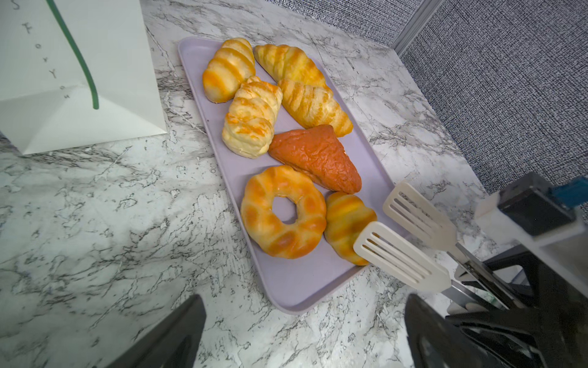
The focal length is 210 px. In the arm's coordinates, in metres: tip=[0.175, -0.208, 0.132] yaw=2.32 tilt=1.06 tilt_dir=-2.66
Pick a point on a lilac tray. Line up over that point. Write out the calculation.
Lilac tray: at (299, 281)
Where the gripper would land: (242, 314)
Gap right in the image ≈ 0.058 m
Gap up in the image ≈ 0.030 m
Image right, in the arm's axes = (cos(yaw), sin(yaw)) = (cos(2.32), sin(2.32)) = (-0.681, 0.732)
Image up, in the arm's axes = (-sin(yaw), cos(yaw)) = (-0.732, -0.681)
Move = gap right · image right + gap up · image up = 0.058 · (-0.681, 0.732) + 0.030 · (-0.732, -0.681) = (-0.061, 0.022) m
Goal = tip + move = (0.175, -0.208) + (-0.061, 0.022) = (0.114, -0.186) m
Length of the move = √((-0.061)² + 0.022²) = 0.065 m
Lined up before the move (within 0.02 m)? 0.065 ≥ 0.02, so no
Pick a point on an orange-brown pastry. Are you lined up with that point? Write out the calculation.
Orange-brown pastry: at (311, 150)
Where the gripper would land: (242, 314)
Gap right in the image ≈ 0.055 m
Gap up in the image ≈ 0.174 m
Image right, in the arm's axes = (cos(yaw), sin(yaw)) = (cos(2.32), sin(2.32)) = (-0.681, 0.732)
Image up, in the arm's axes = (-sin(yaw), cos(yaw)) = (-0.732, -0.681)
Move = gap right · image right + gap up · image up = 0.055 · (-0.681, 0.732) + 0.174 · (-0.732, -0.681) = (-0.165, -0.078) m
Goal = tip + move = (0.175, -0.208) + (-0.165, -0.078) = (0.010, -0.286) m
Length of the move = √((-0.165)² + (-0.078)²) = 0.183 m
Lined up (within 0.02 m)? 0.183 ≥ 0.02, so no
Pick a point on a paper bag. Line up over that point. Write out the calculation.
Paper bag: at (80, 93)
Where the gripper would land: (242, 314)
Gap right in the image ≈ -0.167 m
Gap up in the image ≈ 0.151 m
Image right, in the arm's axes = (cos(yaw), sin(yaw)) = (cos(2.32), sin(2.32)) = (-0.681, 0.732)
Image up, in the arm's axes = (-sin(yaw), cos(yaw)) = (-0.732, -0.681)
Move = gap right · image right + gap up · image up = -0.167 · (-0.681, 0.732) + 0.151 · (-0.732, -0.681) = (0.003, -0.225) m
Goal = tip + move = (0.175, -0.208) + (0.003, -0.225) = (0.178, -0.433) m
Length of the move = √(0.003² + (-0.225)²) = 0.225 m
Lined up before the move (within 0.02 m)? 0.225 ≥ 0.02, so no
